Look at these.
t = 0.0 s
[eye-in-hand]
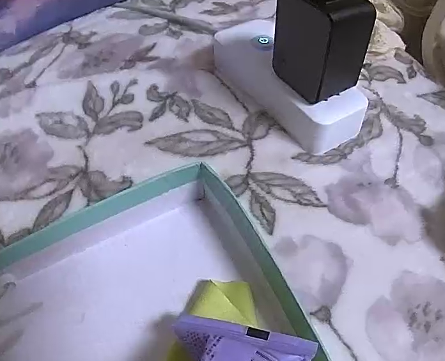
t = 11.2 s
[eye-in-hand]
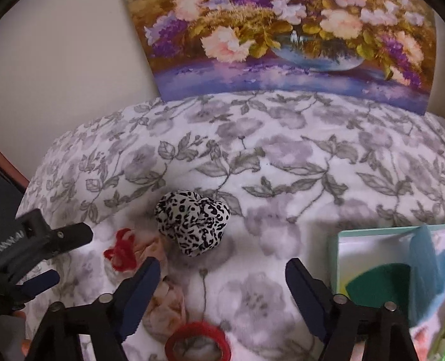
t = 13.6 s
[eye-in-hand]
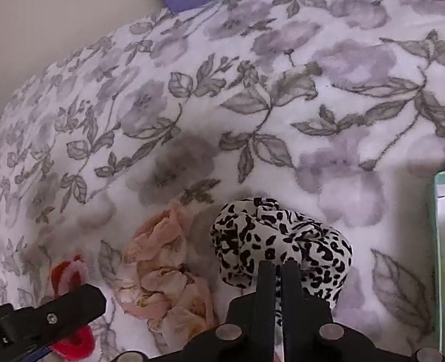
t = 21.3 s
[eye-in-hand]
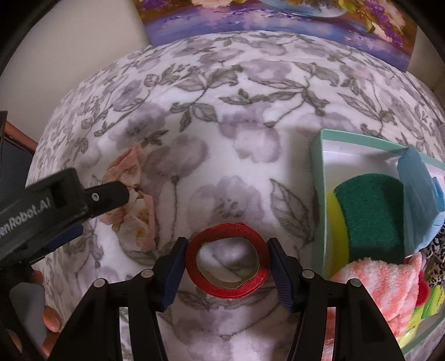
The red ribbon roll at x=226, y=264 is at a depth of 4.8 in.
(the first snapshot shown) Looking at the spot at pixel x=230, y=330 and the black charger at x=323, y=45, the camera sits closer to the spot at pixel x=230, y=330.
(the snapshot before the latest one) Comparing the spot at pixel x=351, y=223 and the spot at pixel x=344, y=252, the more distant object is the spot at pixel x=351, y=223.
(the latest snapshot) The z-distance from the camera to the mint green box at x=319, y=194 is 4.0 in.
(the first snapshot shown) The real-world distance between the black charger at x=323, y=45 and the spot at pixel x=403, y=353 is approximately 6.3 in.
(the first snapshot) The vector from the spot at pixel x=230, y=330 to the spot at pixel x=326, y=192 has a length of 4.3 in.
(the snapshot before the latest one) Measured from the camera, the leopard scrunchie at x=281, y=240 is 5.8 in away.
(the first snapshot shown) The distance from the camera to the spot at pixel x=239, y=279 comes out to 7.5 in.
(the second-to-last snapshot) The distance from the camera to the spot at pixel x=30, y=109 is 19.0 in.
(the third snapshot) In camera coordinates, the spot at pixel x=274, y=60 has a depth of 10.1 in.
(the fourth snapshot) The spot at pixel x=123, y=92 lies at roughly 8.1 in from the camera.
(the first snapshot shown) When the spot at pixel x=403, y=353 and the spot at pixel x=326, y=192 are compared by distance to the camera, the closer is the spot at pixel x=403, y=353.
